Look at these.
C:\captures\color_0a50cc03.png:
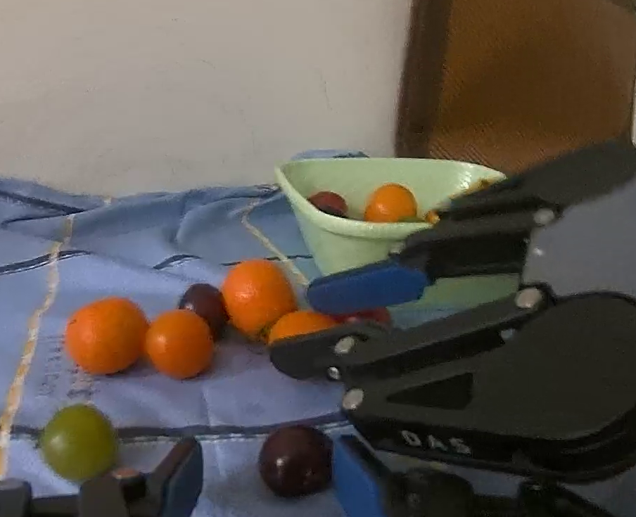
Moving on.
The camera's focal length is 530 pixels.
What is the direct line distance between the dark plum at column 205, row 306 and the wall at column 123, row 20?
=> 26.1 cm
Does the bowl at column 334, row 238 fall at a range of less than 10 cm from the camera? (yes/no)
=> no
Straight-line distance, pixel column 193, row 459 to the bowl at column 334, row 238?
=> 15.8 cm
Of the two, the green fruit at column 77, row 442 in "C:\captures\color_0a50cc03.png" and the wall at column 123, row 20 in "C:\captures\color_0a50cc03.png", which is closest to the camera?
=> the green fruit
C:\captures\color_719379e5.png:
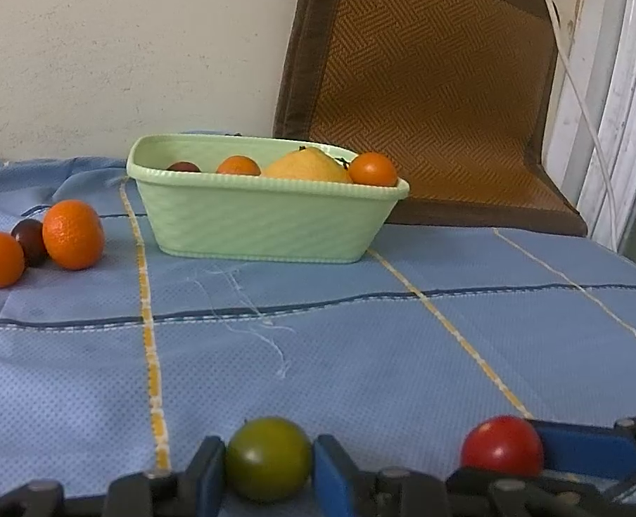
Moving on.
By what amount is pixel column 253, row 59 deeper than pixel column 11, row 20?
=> 11.4 cm
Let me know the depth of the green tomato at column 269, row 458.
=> 14.0 cm
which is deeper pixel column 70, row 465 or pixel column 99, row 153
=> pixel column 99, row 153
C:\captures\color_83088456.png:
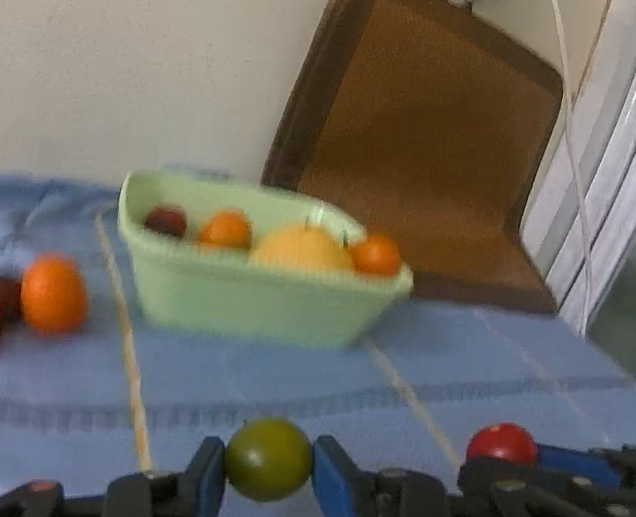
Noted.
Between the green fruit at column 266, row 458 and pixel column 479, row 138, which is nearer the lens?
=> the green fruit at column 266, row 458
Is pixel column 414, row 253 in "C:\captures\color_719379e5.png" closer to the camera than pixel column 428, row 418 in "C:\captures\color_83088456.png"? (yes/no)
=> no
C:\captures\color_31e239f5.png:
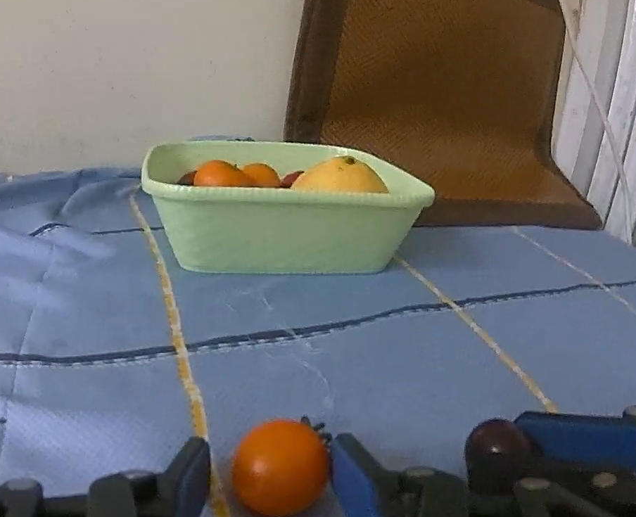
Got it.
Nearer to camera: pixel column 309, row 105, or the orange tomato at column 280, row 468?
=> the orange tomato at column 280, row 468
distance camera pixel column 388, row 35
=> 48.5 cm
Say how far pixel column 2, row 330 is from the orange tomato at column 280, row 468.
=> 16.2 cm
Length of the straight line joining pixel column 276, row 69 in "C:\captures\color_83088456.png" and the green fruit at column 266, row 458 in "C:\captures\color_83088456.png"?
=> 39.7 cm
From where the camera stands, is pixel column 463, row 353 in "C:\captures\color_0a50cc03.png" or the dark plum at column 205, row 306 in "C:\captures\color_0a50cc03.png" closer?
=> pixel column 463, row 353 in "C:\captures\color_0a50cc03.png"
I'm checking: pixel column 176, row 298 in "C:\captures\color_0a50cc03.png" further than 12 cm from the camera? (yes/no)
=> yes
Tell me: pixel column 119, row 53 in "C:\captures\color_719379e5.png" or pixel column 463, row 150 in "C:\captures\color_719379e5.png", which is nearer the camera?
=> pixel column 119, row 53 in "C:\captures\color_719379e5.png"
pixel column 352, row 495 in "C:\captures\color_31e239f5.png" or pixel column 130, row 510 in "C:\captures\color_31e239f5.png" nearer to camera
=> pixel column 130, row 510 in "C:\captures\color_31e239f5.png"
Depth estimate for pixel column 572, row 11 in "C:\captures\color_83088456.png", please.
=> 58.2 cm
